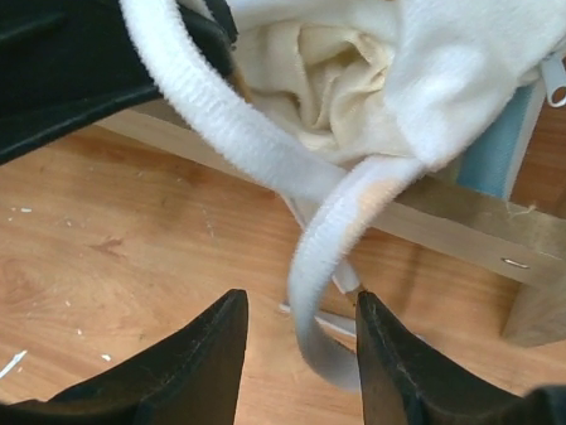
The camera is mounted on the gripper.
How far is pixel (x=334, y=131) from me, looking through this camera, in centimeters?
14.6
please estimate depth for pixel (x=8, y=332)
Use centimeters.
32.9
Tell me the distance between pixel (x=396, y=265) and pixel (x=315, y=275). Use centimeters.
16.4
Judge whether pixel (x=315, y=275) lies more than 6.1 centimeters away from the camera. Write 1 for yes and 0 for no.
1
